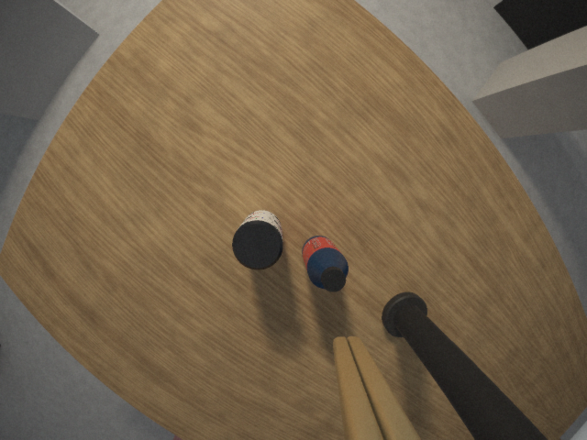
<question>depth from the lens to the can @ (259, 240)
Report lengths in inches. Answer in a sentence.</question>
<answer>From where the picture was taken, the can @ (259, 240) is about 15.1 in away.</answer>
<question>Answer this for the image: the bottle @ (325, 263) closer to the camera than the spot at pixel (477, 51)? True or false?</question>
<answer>true</answer>
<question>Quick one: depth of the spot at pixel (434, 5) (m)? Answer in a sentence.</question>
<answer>The range from the camera to the spot at pixel (434, 5) is 1.182 m.</answer>
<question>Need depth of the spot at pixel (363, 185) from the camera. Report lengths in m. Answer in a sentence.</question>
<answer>Along the camera's viewing axis, the spot at pixel (363, 185) is 0.503 m out.</answer>
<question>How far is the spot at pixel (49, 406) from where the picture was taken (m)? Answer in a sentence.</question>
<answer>The spot at pixel (49, 406) is at a depth of 1.407 m.</answer>
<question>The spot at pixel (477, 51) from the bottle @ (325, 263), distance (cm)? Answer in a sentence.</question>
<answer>A string stretched from the spot at pixel (477, 51) to the bottle @ (325, 263) would measure 156.8 cm.</answer>
